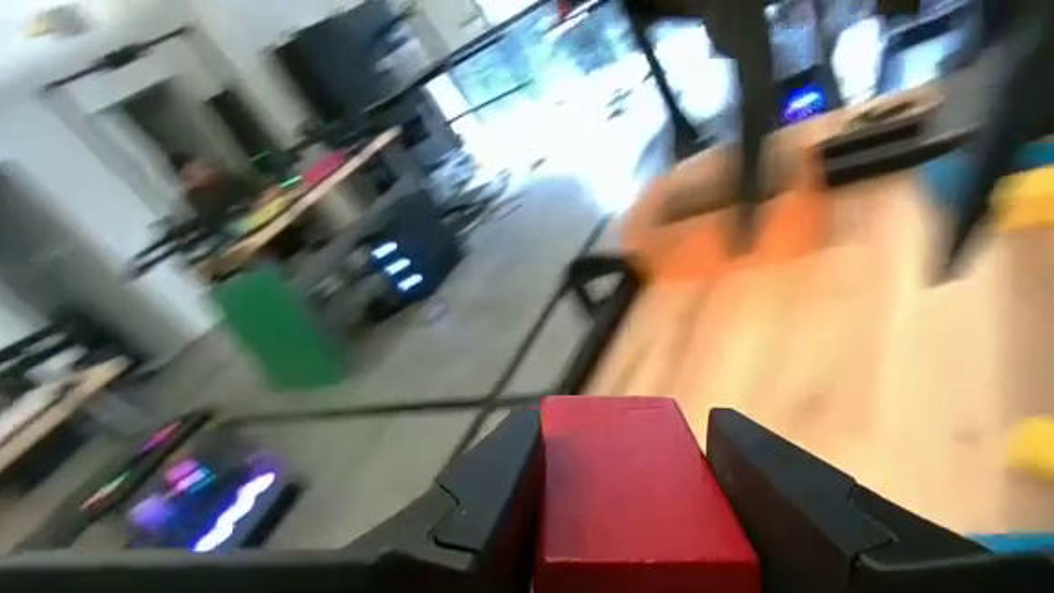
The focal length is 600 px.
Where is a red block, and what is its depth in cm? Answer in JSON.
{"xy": [648, 568], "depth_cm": 7.3}
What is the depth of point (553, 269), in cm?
308.4
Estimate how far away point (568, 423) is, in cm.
11.2
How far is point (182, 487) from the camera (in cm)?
250.5
